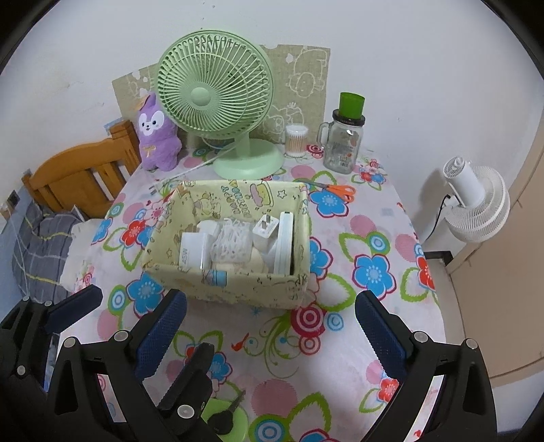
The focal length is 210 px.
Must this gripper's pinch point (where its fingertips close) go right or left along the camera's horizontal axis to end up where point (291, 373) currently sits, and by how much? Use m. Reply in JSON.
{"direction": "right", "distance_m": 0.026}

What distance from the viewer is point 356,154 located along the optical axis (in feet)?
1.355

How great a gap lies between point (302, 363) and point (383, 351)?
198 mm

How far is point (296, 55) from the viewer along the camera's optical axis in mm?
359

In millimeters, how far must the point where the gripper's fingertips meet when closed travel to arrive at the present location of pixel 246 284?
83

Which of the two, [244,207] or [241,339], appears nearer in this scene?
[241,339]

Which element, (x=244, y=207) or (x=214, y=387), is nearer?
(x=214, y=387)

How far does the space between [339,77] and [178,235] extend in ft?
1.665

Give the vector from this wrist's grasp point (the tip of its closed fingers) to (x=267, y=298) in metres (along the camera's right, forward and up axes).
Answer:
(-0.005, 0.106, -0.039)

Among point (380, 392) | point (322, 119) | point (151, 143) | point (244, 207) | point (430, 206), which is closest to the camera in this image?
point (380, 392)

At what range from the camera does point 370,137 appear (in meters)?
0.522

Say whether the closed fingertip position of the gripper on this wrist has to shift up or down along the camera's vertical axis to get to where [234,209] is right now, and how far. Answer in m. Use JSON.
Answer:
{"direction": "up", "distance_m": 0.074}

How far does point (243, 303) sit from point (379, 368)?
213mm

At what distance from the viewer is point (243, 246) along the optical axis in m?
0.304

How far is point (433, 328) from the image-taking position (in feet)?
0.767

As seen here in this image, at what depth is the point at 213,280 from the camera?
20.7 centimetres

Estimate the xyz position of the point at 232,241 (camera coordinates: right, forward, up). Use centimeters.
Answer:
(-5.6, 31.0, -1.3)

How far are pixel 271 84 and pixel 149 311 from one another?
0.399 m

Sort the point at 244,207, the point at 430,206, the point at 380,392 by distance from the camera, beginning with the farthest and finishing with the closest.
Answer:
the point at 430,206 > the point at 244,207 > the point at 380,392

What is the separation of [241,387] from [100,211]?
955mm

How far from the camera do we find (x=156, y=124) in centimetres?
41.4

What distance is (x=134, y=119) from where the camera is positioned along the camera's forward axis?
1.525ft

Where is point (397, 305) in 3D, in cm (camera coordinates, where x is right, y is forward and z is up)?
(19.8, 26.8, -11.3)

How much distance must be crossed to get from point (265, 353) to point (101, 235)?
43.5cm

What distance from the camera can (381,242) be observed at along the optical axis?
1.117 feet

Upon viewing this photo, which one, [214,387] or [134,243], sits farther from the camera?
[134,243]

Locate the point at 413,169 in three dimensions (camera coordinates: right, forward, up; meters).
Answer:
(0.503, 0.586, 0.223)
